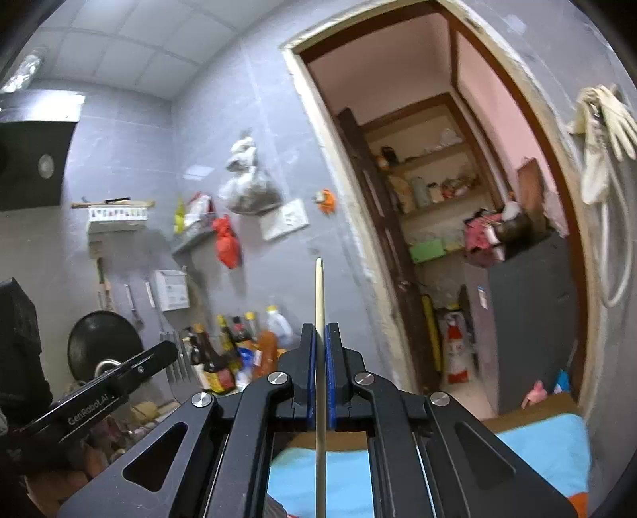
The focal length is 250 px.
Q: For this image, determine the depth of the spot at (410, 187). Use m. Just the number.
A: 1.80
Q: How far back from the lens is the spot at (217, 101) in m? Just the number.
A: 0.88
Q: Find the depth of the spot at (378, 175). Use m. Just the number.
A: 1.42
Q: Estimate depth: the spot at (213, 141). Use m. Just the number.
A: 0.91
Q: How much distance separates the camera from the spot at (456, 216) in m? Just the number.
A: 1.68
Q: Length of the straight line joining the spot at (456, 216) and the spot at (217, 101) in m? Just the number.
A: 1.81
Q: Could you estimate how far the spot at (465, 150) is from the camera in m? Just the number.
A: 1.56
